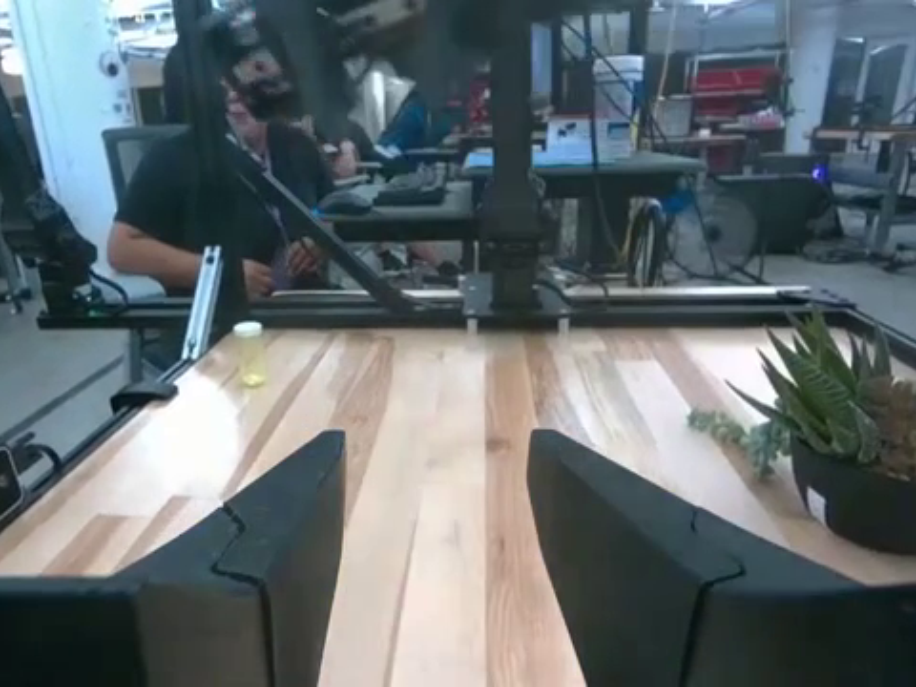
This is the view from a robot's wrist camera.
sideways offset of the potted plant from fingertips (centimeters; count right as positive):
+25.6
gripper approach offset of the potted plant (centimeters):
19.5
